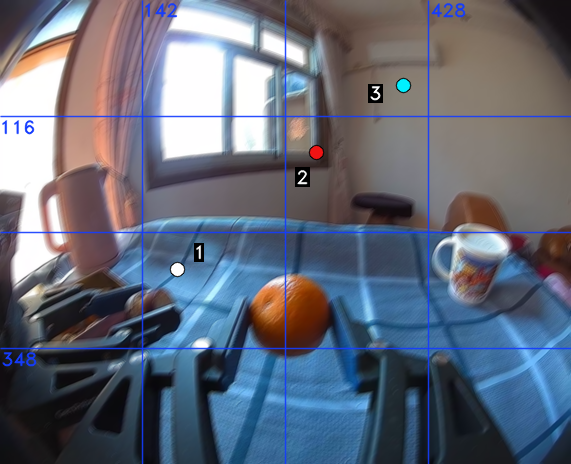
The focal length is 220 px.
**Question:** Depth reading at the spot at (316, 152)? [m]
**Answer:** 2.14

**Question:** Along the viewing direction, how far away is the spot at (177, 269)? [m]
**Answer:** 0.36

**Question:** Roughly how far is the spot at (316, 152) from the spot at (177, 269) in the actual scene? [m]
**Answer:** 2.11

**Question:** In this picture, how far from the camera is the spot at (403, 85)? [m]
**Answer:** 1.63

